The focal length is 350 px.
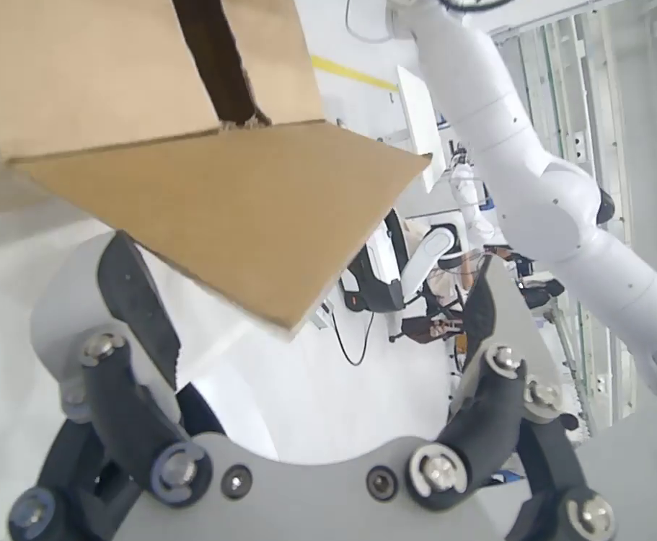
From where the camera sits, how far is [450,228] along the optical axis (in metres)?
2.08

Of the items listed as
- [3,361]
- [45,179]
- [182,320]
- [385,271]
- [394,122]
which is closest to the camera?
[45,179]

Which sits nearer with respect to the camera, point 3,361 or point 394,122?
point 3,361

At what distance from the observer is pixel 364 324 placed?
252.0 centimetres

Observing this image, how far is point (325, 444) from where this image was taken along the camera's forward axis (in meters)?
1.90

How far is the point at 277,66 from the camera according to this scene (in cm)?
29.5

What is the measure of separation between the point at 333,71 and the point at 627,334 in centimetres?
281.1

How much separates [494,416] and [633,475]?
0.38m

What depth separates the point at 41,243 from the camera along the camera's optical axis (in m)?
0.25

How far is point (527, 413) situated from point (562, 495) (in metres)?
0.02

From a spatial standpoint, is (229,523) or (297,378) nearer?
(229,523)

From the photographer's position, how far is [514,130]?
385mm

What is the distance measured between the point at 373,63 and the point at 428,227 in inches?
88.96

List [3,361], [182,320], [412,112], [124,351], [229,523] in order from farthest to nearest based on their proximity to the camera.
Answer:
[412,112]
[182,320]
[3,361]
[124,351]
[229,523]

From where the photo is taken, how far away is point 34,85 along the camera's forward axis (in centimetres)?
11.7

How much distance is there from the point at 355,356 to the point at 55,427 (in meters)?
2.17

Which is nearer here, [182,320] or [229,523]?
[229,523]

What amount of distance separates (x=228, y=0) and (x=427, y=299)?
2.77 meters

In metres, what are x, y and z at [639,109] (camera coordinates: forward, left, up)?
(5.124, -4.860, 2.485)

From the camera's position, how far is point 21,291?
233 millimetres

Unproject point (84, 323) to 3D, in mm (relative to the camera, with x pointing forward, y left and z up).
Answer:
(78, 58, -13)

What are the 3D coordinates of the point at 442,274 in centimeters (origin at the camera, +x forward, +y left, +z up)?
(250.9, -80.7, -2.8)

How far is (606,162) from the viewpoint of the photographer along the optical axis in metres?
5.68
